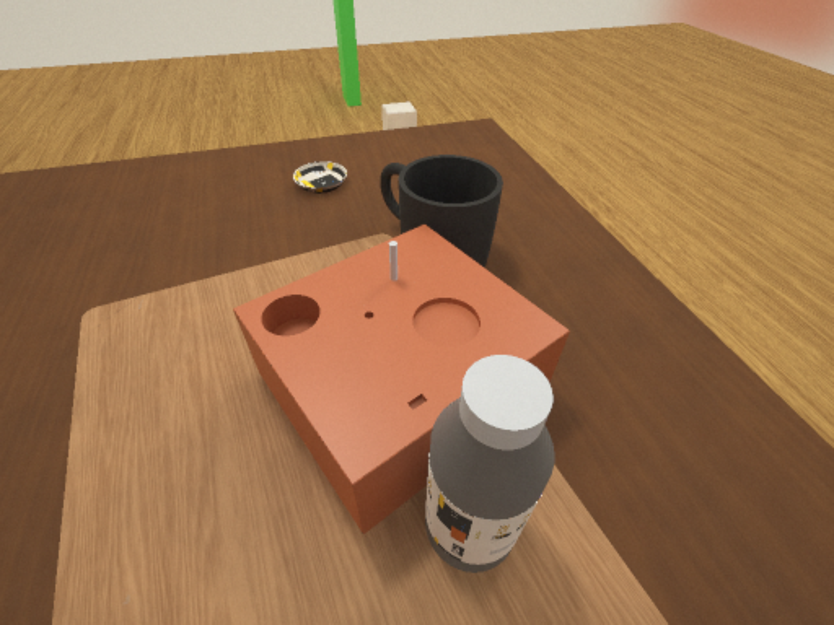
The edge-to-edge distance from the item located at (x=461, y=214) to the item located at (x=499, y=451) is 6.4 inches.
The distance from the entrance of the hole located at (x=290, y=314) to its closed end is 0.8 inches.
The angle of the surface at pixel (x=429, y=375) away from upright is 90 deg.
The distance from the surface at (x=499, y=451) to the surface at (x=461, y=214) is 8.1 inches.
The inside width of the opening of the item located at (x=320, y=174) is 2.2 inches.
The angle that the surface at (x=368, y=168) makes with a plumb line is 90 deg.
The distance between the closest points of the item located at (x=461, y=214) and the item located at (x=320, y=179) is 3.2 inches.
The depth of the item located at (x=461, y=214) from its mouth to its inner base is 2.7 inches.
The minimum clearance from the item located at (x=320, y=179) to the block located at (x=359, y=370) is 7.0 inches.
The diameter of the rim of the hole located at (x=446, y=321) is 1.5 inches.
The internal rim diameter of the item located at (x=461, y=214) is 2.8 inches.
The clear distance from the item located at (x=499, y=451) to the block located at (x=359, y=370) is 0.2 inches.
